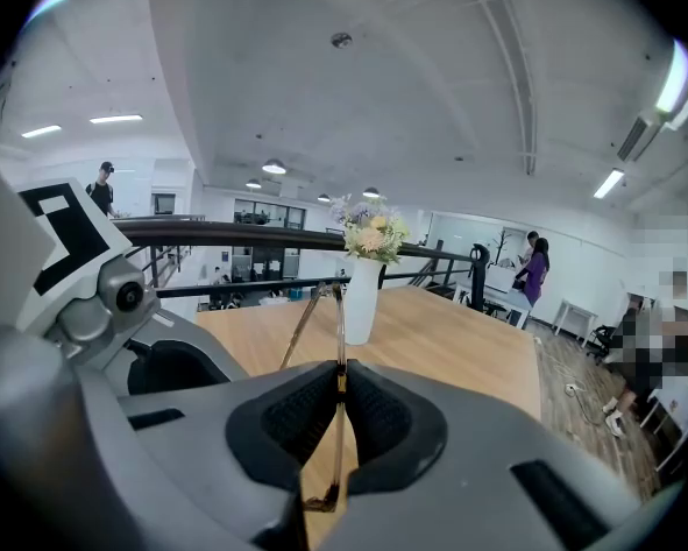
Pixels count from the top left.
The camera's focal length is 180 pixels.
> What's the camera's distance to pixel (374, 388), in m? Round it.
About 0.08 meters.
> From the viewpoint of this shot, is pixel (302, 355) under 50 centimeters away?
Yes.
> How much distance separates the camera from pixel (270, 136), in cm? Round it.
About 334 centimeters.
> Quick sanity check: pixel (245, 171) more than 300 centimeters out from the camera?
Yes.
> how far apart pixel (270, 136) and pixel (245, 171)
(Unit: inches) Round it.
About 74 inches.
